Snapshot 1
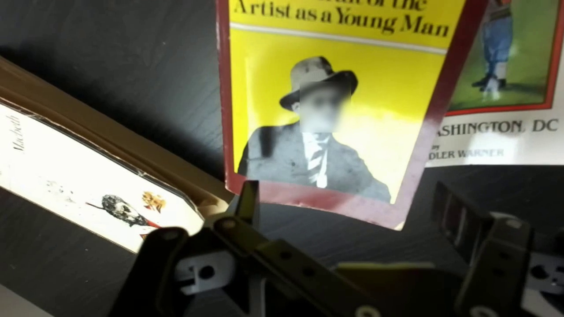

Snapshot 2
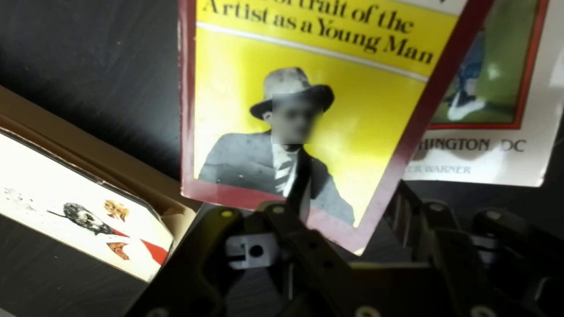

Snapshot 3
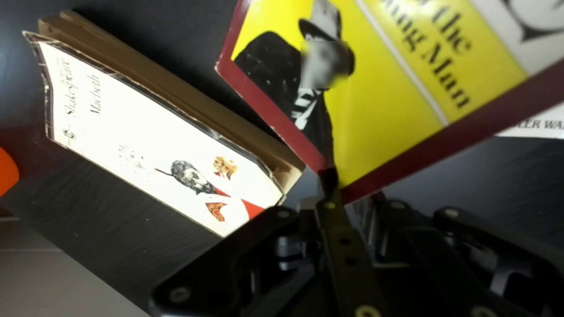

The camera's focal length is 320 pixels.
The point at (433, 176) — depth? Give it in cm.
19.9 cm
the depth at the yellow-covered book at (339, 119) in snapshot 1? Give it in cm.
14.8 cm
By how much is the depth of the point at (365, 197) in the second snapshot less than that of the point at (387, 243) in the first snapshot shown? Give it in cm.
7.5 cm
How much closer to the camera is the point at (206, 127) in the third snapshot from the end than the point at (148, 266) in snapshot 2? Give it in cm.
3.8 cm
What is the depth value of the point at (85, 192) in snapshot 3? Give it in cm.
31.1 cm
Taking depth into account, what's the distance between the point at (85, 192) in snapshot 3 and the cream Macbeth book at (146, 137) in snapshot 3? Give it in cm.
14.3 cm
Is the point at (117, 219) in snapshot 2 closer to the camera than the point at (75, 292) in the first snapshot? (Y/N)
Y
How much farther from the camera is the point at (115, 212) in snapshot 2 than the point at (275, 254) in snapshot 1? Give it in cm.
11.3 cm
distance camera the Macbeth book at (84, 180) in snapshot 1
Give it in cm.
21.9 cm
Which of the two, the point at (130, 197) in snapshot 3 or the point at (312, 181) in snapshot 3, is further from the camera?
the point at (130, 197) in snapshot 3
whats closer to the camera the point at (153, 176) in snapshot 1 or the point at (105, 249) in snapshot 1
the point at (153, 176) in snapshot 1
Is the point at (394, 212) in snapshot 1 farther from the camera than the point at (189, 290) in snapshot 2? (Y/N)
Y
